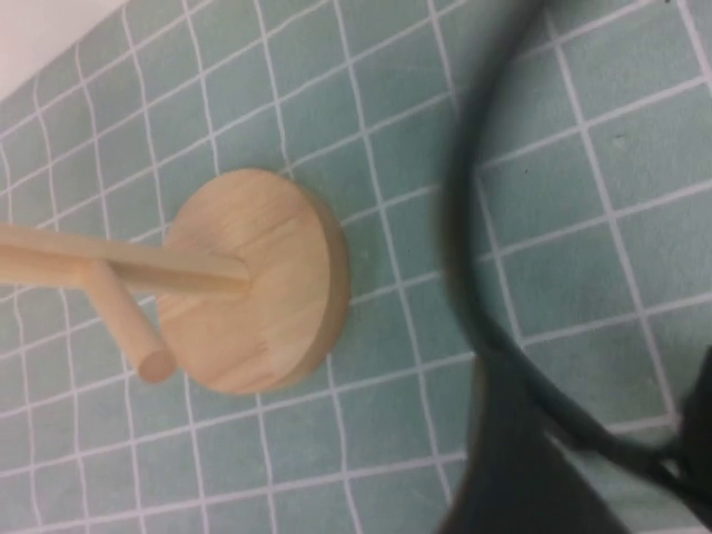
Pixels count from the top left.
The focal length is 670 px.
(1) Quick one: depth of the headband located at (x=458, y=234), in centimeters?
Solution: Depth: 31.2 cm.
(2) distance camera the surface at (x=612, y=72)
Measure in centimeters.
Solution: Approximately 28.4 cm.
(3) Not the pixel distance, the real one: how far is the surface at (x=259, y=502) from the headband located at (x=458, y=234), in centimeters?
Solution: Roughly 17.4 cm in a straight line.
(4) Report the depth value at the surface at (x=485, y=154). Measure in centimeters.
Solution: Estimated at 31.0 cm.
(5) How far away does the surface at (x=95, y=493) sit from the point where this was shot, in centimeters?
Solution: 42.1 cm from the camera.
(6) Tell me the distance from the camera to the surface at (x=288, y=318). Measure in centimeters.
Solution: Close to 33.3 cm.
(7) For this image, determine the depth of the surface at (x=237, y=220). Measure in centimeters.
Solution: Approximately 36.0 cm.
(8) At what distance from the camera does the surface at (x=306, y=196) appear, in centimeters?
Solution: Roughly 33.9 cm.
